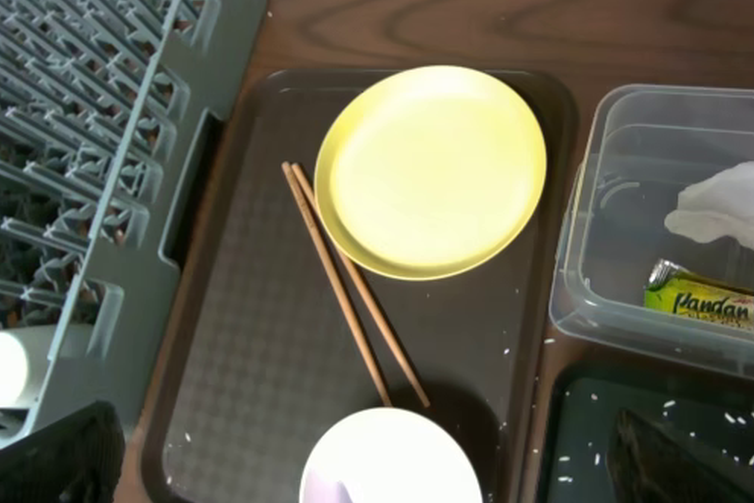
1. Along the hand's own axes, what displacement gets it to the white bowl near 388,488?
The move is 2.0 cm to the right, 21.4 cm down and 17.8 cm forward.
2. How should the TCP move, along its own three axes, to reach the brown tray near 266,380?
In the end effector's own frame, reaching the brown tray near 266,380 takes a move of 7.8 cm to the left, 18.4 cm down and 26.0 cm forward.
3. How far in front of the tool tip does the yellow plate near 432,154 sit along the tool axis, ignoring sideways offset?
The yellow plate: 34.4 cm.
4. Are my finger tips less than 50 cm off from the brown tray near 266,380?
yes
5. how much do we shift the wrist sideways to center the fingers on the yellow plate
It comes to 5.9 cm to the right.
